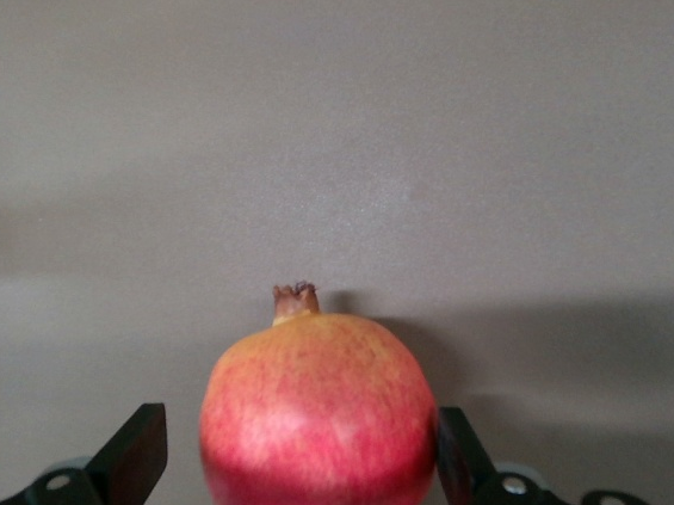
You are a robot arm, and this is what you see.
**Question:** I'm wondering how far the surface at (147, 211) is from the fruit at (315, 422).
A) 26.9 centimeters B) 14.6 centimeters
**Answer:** B

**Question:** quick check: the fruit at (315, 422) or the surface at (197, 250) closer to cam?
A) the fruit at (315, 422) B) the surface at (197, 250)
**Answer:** A

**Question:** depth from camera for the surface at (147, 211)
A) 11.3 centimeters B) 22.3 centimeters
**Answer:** B

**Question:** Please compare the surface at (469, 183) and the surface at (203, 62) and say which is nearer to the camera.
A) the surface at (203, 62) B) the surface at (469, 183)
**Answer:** B

